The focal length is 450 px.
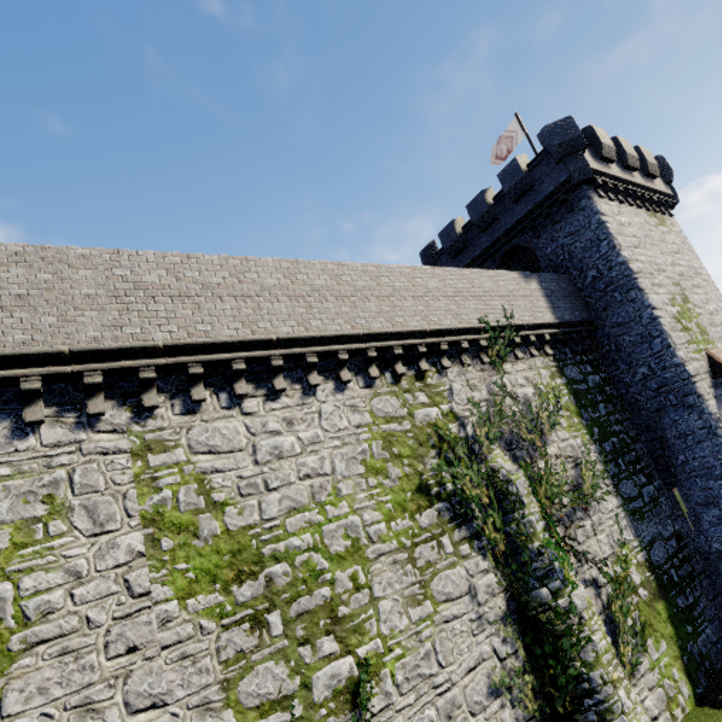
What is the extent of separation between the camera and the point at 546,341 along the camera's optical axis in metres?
18.5

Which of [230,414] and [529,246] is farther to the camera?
[529,246]

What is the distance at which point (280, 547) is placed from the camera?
10.3m

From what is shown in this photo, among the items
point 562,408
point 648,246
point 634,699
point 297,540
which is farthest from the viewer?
point 648,246

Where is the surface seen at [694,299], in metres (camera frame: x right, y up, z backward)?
(16.55, 3.08, -21.69)

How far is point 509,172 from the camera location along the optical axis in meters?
22.8

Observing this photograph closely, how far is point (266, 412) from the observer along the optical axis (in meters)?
11.5

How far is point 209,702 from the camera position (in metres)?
8.55

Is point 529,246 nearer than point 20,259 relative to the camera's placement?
No

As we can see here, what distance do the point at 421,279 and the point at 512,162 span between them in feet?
37.4

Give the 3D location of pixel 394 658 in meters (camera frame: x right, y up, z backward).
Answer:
(0.79, -6.80, -10.46)

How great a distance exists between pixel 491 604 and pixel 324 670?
5035mm

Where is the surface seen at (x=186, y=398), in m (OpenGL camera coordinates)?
(-3.96, -0.85, -10.65)

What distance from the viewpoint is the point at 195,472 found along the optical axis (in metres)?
10.1

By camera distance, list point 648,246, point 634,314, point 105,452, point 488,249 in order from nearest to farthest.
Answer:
point 105,452, point 634,314, point 648,246, point 488,249

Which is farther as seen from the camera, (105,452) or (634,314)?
(634,314)

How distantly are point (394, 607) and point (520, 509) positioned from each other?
5.00 meters

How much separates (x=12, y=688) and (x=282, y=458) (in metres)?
5.81

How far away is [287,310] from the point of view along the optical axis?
40.8 ft

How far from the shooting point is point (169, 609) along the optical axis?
885 centimetres

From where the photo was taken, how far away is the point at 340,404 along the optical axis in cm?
1261

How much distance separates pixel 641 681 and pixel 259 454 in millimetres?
13798

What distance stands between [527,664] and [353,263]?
40.5 feet
